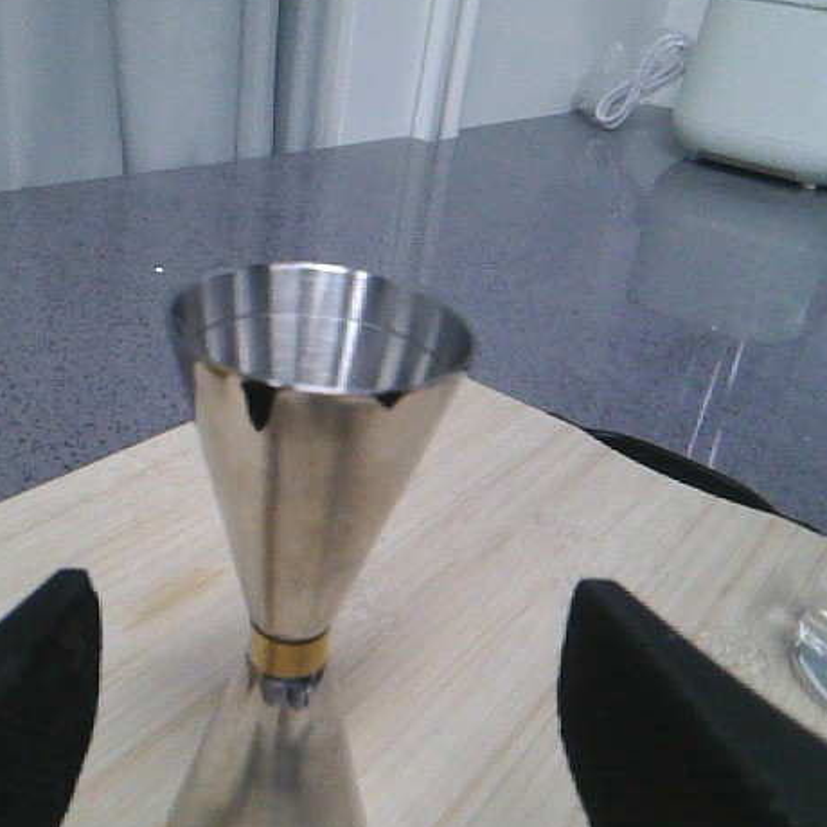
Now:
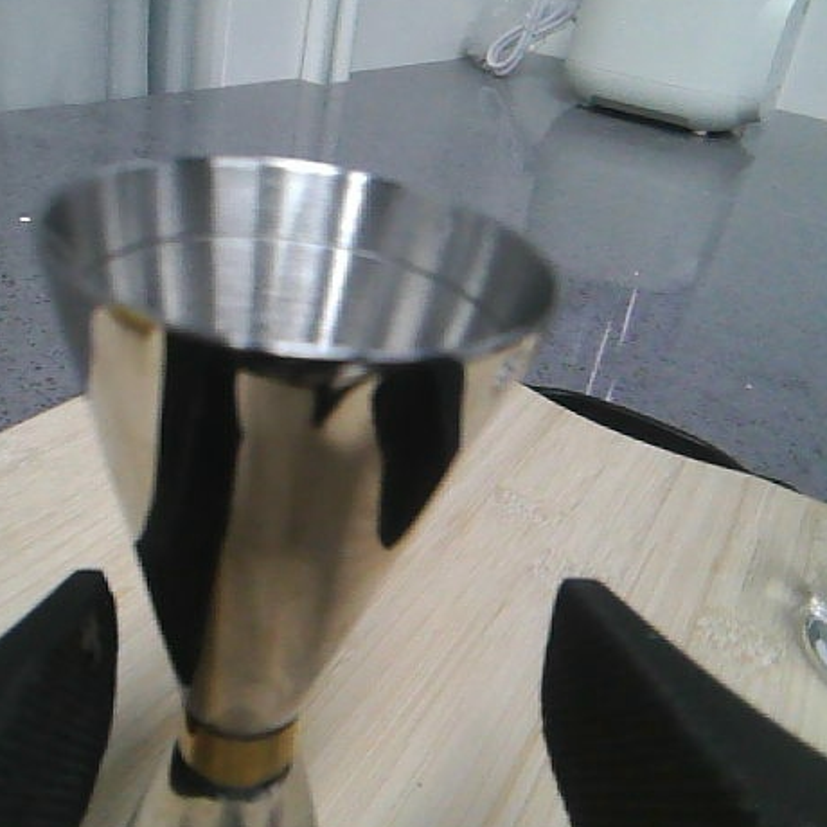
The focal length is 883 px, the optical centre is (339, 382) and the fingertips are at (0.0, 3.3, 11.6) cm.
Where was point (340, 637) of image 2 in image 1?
[346, 569]
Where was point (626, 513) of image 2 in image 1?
[652, 541]
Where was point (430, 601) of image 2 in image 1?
[466, 599]
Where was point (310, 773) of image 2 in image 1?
[352, 712]
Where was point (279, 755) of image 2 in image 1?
[313, 661]
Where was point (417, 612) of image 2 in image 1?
[454, 606]
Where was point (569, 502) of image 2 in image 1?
[600, 529]
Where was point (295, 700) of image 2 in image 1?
[324, 619]
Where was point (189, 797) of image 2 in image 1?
[253, 690]
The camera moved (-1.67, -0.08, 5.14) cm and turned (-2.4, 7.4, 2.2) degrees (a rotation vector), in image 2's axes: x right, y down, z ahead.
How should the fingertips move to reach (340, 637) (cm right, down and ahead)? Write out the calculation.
Same point in image 1: (346, 569)
Lens distortion: small
Corrected for the turn = (346, 569) rotated by (2.4, -7.4, -2.2) degrees = (238, 534)
Disparity in y = 534 − 637 = -103 px
Pixels from centre = 534 − 382 = 152 px
Depth = (focal length × move down − pixels from centre × move ahead) ÷ disparity = (883 × (-0.08) − 152 × 5.14) ÷ (-103) = (-70.64 − 781.28) ÷ (-103) = -851.92 ÷ (-103) = 8.3 cm
Right of the camera = (x − centre x) × depth ÷ focal length = (340 − 339) × 8.3 ÷ 883 = 0.0 cm
Down from the camera = (y − centre y) × depth ÷ focal length = (637 − 382) × 8.3 ÷ 883 = 2.4 cm
From the fingertips = (right, down, depth) − fingertips = (0.0, 2.4, 8.3) − (0.0, 3.3, 11.6) = (0.0, -0.9, -3.3) cm
Would closing now pinch that exact spot? no
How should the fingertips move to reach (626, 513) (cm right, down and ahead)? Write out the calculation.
Same point in image 1: (652, 541)
Lens distortion: small
Corrected for the turn = (652, 541) rotated by (2.4, -7.4, -2.2) degrees = (532, 489)
Disparity in x = 532 − 626 = -94 px
Pixels from centre = 532 − 339 = 193 px
Depth = (focal length × move right − pixels from centre × move ahead) ÷ disparity = (883 × (-1.67) − 193 × 5.14) ÷ (-94) = (-1474.61 − 992.02) ÷ (-94) = -2466.63 ÷ (-94) = 26.2 cm
Right of the camera = (x − centre x) × depth ÷ focal length = (626 − 339) × 26.2 ÷ 883 = 8.5 cm
Down from the camera = (y − centre y) × depth ÷ focal length = (513 − 382) × 26.2 ÷ 883 = 3.9 cm
From the fingertips = (right, down, depth) − fingertips = (8.5, 3.9, 26.2) − (0.0, 3.3, 11.6) = (8.5, 0.6, 14.6) cm
Would closing now pinch that exact spot? no
